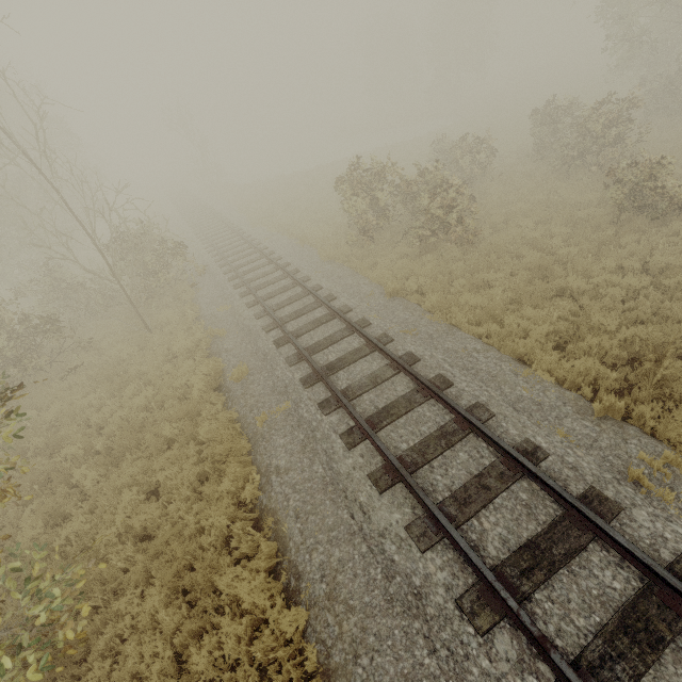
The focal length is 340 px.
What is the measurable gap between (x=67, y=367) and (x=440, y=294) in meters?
13.2

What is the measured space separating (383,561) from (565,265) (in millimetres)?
9501

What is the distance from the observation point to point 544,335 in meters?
7.77

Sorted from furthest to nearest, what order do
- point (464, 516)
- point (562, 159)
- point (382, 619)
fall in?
point (562, 159), point (464, 516), point (382, 619)

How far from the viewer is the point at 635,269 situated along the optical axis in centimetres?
904

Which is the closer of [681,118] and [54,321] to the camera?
[54,321]

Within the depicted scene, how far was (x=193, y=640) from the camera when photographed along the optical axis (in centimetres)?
494

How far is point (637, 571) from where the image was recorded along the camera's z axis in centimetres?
399

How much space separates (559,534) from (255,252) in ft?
50.4

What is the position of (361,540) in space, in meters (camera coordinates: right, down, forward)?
(0.31, 3.01, 5.13)

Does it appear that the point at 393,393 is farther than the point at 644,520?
Yes

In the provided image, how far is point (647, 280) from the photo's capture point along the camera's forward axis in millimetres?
8547

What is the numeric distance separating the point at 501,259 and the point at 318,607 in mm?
10226

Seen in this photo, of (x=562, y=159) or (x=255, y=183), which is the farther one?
(x=255, y=183)

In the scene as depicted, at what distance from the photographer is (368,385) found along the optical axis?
741 cm

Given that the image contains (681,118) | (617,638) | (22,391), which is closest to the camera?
(617,638)

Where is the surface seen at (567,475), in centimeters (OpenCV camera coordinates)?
(333, 198, 501)
